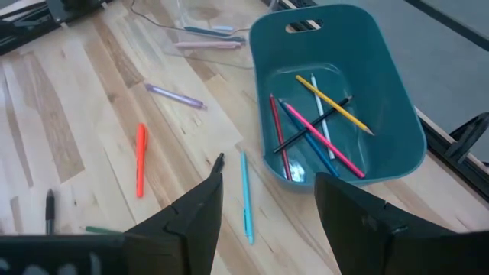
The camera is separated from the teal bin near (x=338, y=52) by 434 mm.
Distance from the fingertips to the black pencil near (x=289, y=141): 305 mm.
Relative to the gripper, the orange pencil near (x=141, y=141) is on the left.
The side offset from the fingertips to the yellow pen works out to 90 mm to the right.
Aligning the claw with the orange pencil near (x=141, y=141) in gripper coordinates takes 195 mm to the left and 104 mm down.
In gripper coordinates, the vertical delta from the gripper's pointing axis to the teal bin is 46 mm up.
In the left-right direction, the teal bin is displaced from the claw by 154 mm to the right.
